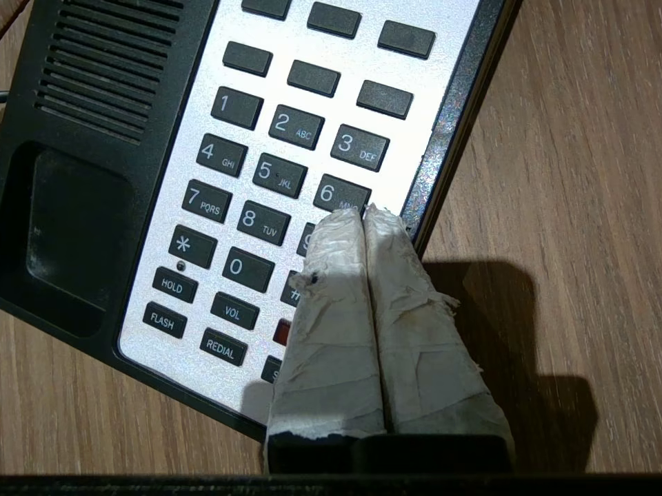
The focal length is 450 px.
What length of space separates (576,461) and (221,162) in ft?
0.492

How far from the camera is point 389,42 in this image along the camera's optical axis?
0.388 feet

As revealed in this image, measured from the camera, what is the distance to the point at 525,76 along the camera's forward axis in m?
0.159

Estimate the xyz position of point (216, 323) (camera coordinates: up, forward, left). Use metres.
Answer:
(-0.023, 0.134, 0.035)

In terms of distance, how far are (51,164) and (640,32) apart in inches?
8.17

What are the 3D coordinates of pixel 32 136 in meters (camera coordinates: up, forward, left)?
(0.037, 0.144, 0.098)

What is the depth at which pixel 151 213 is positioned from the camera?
0.448ft

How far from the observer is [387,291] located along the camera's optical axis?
87 mm

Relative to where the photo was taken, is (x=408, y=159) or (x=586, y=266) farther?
(x=586, y=266)

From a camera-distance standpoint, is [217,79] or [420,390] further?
[217,79]

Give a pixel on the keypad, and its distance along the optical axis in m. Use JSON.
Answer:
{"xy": [265, 192], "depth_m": 0.128}

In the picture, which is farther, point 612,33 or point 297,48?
point 612,33

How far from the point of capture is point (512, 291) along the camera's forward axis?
6.11 inches

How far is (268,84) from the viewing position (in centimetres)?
12.7

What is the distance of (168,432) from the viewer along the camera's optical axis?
16.9 centimetres

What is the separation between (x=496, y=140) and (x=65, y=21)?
0.149 m

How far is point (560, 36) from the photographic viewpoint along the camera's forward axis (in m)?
0.158

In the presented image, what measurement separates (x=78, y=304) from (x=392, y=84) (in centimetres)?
12.5
